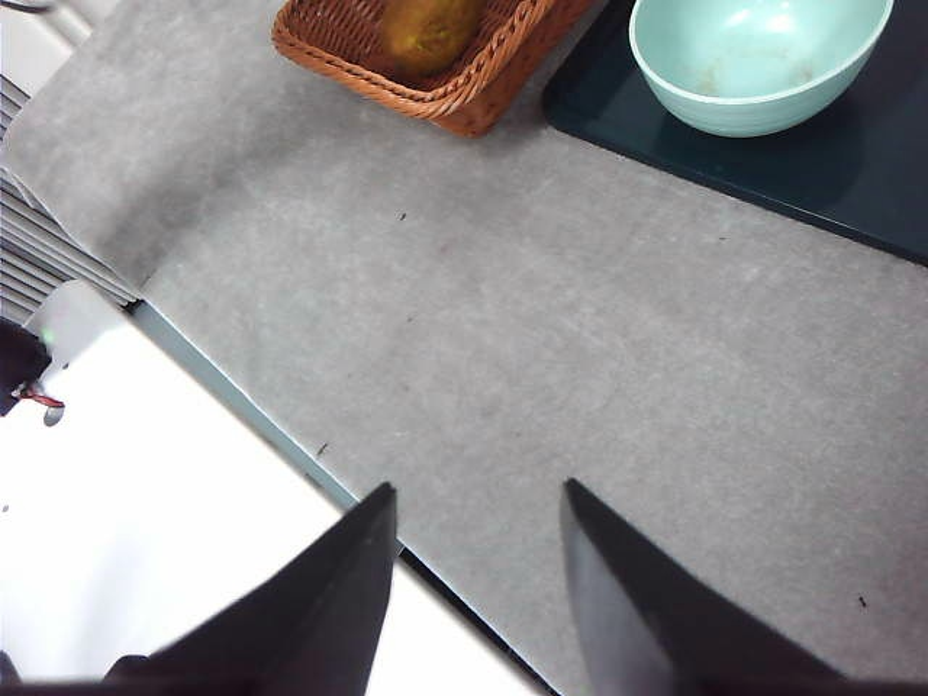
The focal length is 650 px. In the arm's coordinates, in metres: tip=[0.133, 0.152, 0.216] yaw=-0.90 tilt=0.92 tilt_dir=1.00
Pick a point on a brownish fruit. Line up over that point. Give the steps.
Brownish fruit: pixel (424, 32)
Spot straight below the gripper: (653, 609)
Gap right in the picture ≈ -0.095 m
Gap up in the picture ≈ 0.344 m
Picture right, in the arm's axes = (cos(yaw), sin(yaw)) = (cos(-0.90), sin(-0.90)) = (0.622, -0.783)
Picture up, in the arm's axes = (-sin(yaw), cos(yaw)) = (0.783, 0.622)
Move = gap right × picture right + gap up × picture up = -0.095 × (0.622, -0.783) + 0.344 × (0.783, 0.622) = (0.210, 0.288) m
Target = tip + move = (0.133, 0.152) + (0.210, 0.288) = (0.343, 0.440) m
Length of the move = √(0.210² + 0.288²) = 0.356 m
Lined up already (within 0.02 m)? 0.356 ≥ 0.02, so no
